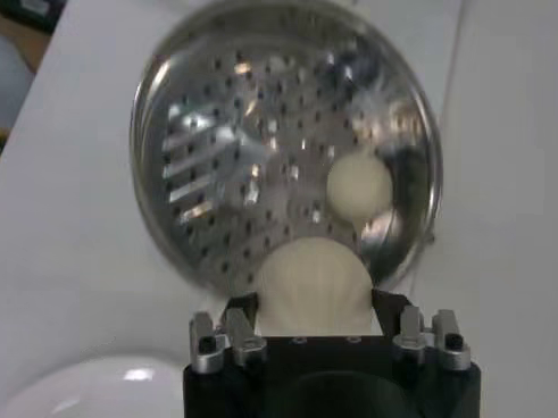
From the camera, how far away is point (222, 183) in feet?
1.238

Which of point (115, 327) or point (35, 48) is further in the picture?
point (35, 48)

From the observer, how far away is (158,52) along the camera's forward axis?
0.994ft

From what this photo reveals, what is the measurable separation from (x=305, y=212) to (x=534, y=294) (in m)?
0.418

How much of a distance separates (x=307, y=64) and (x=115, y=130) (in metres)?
0.261

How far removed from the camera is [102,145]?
0.488 m

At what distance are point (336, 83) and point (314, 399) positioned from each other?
364mm

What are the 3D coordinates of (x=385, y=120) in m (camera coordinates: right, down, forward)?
(0.121, -0.099, 0.418)

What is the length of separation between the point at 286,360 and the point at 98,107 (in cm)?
45.8

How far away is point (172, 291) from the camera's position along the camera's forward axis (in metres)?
0.488

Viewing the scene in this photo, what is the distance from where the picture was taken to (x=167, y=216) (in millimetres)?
354

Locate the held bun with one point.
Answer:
(313,286)

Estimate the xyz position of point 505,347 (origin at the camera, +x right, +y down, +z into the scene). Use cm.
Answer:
(33.5, 20.5, 52.8)

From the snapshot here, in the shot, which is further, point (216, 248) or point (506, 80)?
point (506, 80)

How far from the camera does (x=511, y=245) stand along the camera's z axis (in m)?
0.562

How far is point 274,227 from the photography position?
39.0 centimetres

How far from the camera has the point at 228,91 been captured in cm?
39.1

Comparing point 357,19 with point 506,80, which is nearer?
point 357,19
